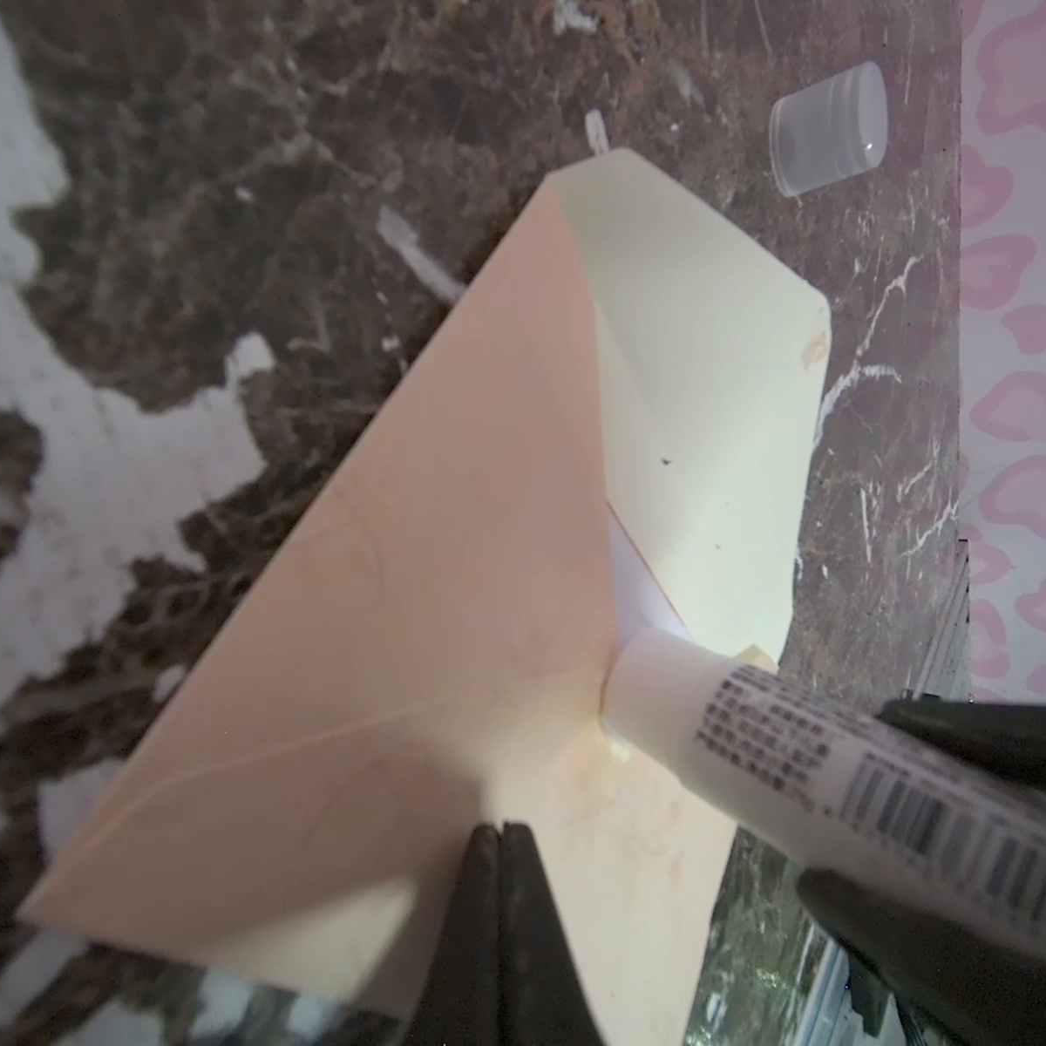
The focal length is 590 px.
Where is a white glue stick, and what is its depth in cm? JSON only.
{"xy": [863, 804], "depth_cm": 8.2}
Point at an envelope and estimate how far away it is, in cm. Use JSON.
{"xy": [573, 473], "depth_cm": 10.8}
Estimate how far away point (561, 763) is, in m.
0.110
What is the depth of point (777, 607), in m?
0.188
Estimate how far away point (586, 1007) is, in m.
0.060
